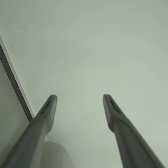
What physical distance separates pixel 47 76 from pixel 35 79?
7.4cm

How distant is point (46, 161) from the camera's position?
54.2 cm

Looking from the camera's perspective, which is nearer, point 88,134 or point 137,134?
point 137,134

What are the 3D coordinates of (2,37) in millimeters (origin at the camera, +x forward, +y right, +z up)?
(569, -427, 244)

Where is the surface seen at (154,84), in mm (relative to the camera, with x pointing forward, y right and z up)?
(692, 419, -4)

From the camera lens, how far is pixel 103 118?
81.1cm

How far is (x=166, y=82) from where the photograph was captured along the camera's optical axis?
685mm

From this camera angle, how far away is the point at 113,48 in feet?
1.969

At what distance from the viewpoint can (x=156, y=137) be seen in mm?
898

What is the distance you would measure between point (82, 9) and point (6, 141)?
2.622 feet

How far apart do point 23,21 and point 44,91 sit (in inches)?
15.78

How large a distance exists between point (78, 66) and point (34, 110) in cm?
45.8

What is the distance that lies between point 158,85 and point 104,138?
22.01 inches

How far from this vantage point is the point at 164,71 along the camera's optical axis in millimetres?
654

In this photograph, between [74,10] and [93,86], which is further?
[93,86]

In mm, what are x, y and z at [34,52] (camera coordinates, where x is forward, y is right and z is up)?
(608, -269, 171)

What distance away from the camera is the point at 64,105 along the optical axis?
76.5 cm

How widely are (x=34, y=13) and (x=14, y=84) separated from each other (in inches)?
16.79

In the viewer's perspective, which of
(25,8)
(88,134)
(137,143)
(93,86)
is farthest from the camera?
(88,134)

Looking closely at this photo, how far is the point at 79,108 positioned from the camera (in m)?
0.774

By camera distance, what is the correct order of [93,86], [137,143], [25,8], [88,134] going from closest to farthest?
[137,143], [25,8], [93,86], [88,134]

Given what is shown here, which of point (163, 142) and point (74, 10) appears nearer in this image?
point (74, 10)

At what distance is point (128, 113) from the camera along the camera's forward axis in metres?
0.789
